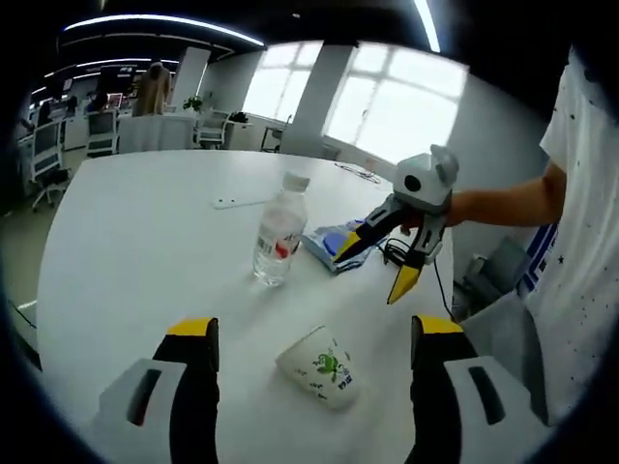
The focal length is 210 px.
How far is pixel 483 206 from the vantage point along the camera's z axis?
0.857ft

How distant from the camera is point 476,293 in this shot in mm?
1347

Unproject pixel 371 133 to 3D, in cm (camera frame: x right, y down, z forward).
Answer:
(77.7, -132.0, 249.9)

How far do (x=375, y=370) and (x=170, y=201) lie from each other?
0.537 m

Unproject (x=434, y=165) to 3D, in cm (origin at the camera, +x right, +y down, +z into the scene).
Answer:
(14.5, -7.8, 20.7)

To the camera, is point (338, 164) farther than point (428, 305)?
Yes

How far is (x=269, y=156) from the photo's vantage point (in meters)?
1.139

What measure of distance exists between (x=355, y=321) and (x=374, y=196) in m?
0.915

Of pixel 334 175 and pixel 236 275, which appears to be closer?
pixel 236 275

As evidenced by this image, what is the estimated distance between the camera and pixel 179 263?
0.885ft

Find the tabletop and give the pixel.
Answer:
(126, 242)

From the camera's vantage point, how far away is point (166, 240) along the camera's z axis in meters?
0.297

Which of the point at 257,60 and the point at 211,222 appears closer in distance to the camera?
the point at 211,222

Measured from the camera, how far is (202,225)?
37.3cm

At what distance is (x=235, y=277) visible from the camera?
11.61 inches

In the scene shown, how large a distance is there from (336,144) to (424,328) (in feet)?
9.985

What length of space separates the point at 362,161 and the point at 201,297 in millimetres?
2737

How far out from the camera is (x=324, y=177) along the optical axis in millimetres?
1080
